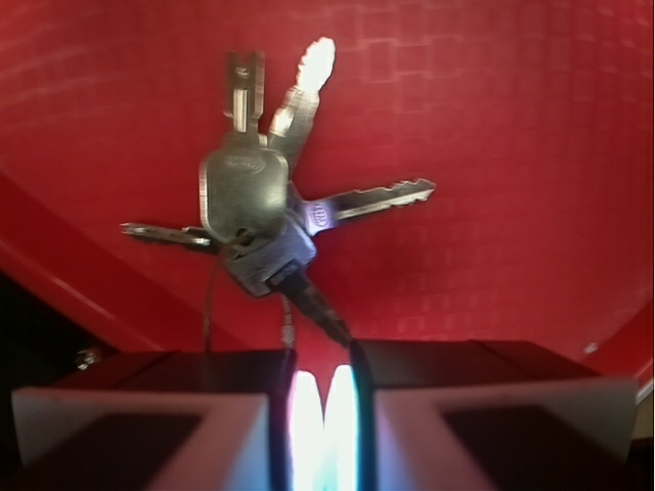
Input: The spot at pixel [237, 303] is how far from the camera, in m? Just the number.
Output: 0.119
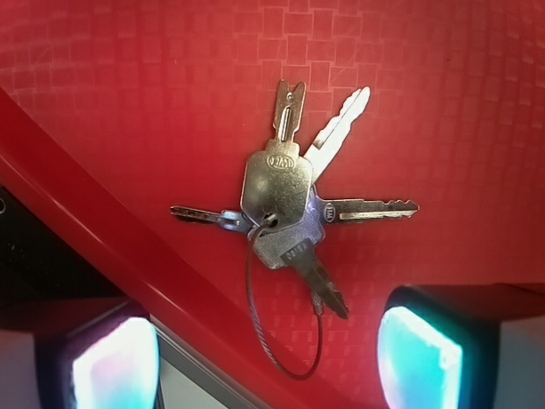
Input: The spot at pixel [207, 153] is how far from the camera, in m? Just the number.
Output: 0.111
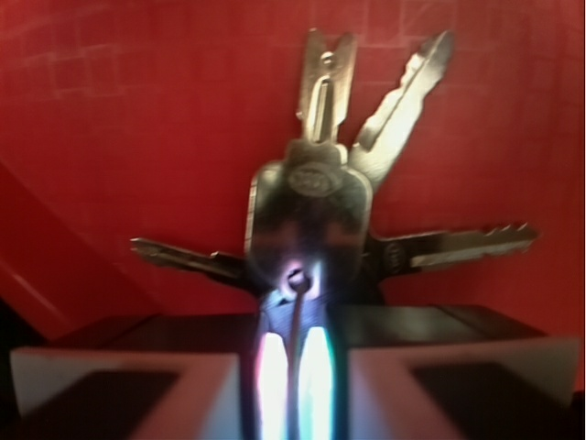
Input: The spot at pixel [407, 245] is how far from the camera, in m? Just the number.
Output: 0.069
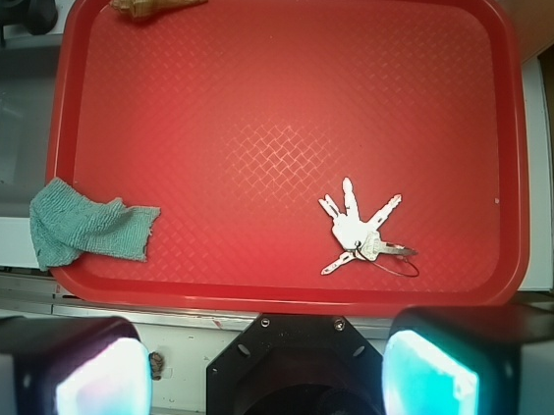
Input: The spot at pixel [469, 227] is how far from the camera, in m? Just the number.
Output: 0.288
